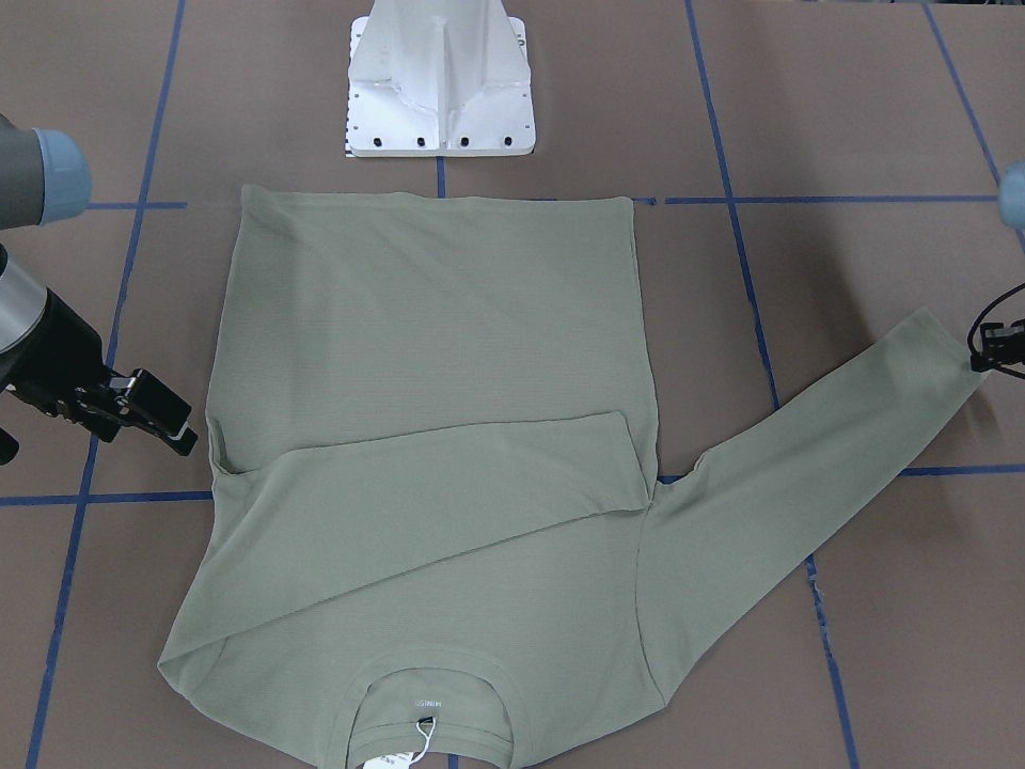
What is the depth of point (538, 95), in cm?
107.8
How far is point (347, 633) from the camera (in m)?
0.762
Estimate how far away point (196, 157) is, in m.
1.013
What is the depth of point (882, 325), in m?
0.954
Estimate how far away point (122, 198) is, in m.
0.976
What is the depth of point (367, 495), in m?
0.821
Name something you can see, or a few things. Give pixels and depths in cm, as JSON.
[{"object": "white shirt price tag", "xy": [394, 759], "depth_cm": 71.4}]
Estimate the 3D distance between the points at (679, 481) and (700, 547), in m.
0.076
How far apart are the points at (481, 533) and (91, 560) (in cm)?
41.5
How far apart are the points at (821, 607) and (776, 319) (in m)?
0.361
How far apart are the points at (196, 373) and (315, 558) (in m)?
0.273
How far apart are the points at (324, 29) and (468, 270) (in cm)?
48.9
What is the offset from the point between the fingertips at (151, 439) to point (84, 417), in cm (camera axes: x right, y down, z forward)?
-5.1, -2.1, -1.6
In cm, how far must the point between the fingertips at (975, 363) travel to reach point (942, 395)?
6.7
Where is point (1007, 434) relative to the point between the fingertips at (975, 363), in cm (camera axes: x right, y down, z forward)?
1.7, 8.6, -3.4
